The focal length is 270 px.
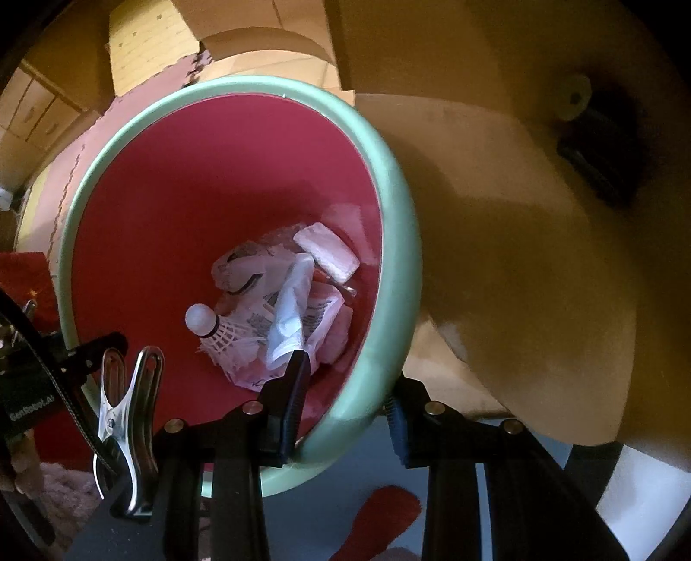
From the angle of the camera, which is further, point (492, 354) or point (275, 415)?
point (492, 354)

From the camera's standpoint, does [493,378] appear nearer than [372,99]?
Yes

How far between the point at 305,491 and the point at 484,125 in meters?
0.53

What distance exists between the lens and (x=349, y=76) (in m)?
0.22

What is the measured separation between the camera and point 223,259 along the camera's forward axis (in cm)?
26.5

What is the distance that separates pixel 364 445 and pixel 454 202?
30.7 cm

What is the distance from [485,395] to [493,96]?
1.226 feet

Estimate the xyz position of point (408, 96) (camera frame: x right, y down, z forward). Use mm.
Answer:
(67, -213, 227)

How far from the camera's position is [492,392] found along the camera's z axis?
0.637 feet

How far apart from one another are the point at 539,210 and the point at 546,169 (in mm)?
60

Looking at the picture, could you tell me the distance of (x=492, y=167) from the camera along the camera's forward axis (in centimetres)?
21.1

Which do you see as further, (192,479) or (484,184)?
(484,184)

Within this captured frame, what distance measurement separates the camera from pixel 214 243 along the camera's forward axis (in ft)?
0.83

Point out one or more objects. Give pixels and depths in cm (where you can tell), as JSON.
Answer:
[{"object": "white packet", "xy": [326, 250]}, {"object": "white shuttlecock", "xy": [212, 324], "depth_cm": 20.5}, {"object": "beige wall", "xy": [518, 259], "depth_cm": 20.1}, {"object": "dark fitting", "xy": [596, 143]}]

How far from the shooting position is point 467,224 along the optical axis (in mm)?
209

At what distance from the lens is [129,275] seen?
0.19m

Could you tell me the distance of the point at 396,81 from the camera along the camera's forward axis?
21.1 cm

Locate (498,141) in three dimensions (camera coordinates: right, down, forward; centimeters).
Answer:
(15.8, -15.6, 21.2)
